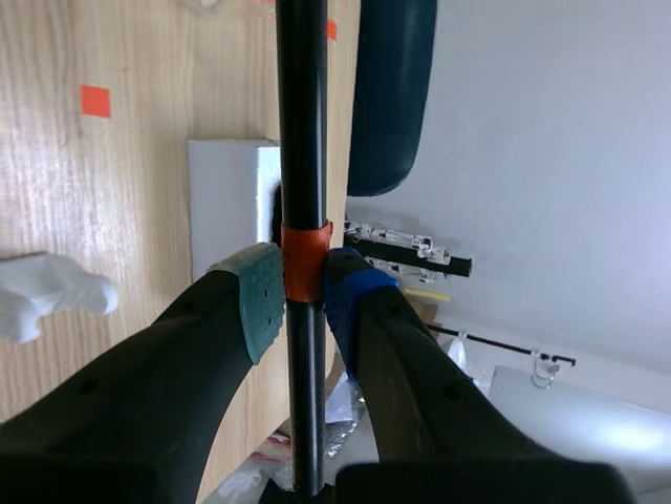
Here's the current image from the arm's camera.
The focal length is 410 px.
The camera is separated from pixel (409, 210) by 1.9 m.
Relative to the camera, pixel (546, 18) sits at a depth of 1.1 m.
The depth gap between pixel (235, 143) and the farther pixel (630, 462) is 1.9 m.
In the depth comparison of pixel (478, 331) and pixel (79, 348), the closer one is pixel (79, 348).
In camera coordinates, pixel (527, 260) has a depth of 1.8 m.
